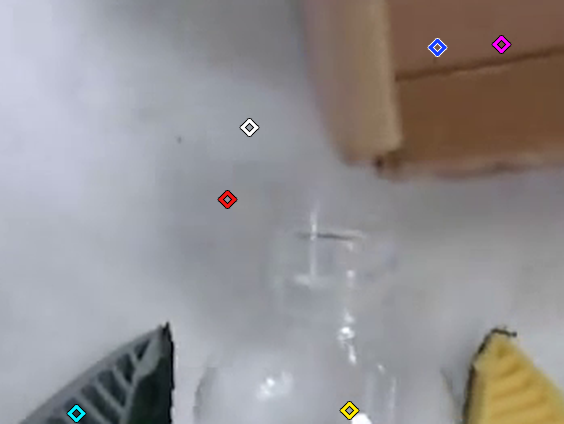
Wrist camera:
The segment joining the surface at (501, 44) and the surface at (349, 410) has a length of 7cm.
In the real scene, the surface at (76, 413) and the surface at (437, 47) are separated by 8cm, point to point.
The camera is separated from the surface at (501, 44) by 12cm.
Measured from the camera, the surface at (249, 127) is 12cm away.
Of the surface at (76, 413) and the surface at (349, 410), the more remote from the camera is the surface at (349, 410).
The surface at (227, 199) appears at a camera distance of 13cm.
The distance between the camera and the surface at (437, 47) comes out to 12cm.
